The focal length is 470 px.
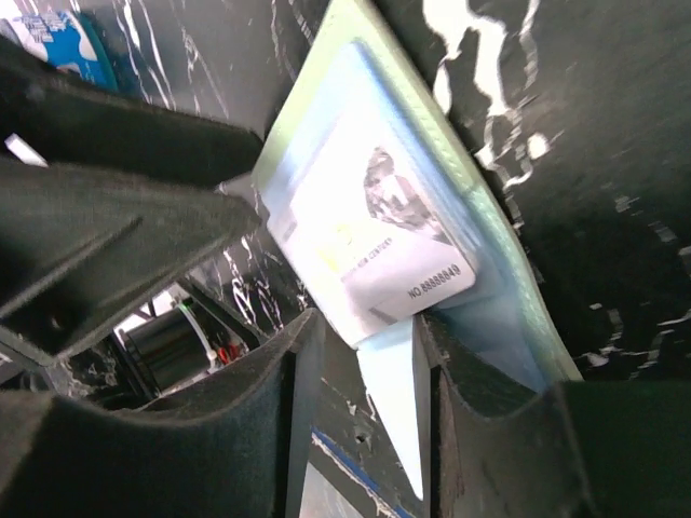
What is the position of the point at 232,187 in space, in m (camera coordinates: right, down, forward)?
(-0.055, -0.035, 0.238)

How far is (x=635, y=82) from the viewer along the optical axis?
7.3cm

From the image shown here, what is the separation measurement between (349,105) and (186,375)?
0.330 m

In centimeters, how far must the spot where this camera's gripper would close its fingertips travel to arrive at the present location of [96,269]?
8.7

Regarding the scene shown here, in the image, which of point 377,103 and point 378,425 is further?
point 378,425

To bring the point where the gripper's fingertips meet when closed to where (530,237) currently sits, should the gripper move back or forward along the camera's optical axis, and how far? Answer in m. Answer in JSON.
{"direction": "back", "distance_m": 0.045}

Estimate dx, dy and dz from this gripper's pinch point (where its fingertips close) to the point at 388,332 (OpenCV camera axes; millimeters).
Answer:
(9, 7, 19)

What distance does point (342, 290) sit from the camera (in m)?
0.176

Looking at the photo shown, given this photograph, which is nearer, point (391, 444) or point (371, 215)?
point (371, 215)

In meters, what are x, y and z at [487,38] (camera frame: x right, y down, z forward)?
(0.029, -0.045, 0.092)

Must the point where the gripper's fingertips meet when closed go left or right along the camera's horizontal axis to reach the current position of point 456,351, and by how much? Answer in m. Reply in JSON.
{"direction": "right", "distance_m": 0.018}

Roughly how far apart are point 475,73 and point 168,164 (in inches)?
5.34

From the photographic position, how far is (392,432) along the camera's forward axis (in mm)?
209

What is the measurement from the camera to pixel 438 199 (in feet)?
0.381

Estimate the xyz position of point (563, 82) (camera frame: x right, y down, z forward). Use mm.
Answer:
(40, -33, 84)

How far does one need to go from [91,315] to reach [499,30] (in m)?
0.150

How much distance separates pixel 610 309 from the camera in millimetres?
95

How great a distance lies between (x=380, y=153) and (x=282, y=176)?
6.0 centimetres

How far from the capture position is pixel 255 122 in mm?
191

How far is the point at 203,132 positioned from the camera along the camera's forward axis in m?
0.186

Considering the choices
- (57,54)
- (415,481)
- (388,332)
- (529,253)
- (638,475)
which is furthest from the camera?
(57,54)

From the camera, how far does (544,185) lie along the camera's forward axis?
96 mm

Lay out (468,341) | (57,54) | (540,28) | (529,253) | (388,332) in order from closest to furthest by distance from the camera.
1. (540,28)
2. (529,253)
3. (468,341)
4. (388,332)
5. (57,54)

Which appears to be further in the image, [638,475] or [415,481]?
[415,481]

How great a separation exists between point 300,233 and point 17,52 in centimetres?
11.8

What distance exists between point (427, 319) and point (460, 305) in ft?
0.035

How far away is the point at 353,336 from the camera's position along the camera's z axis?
0.186 metres
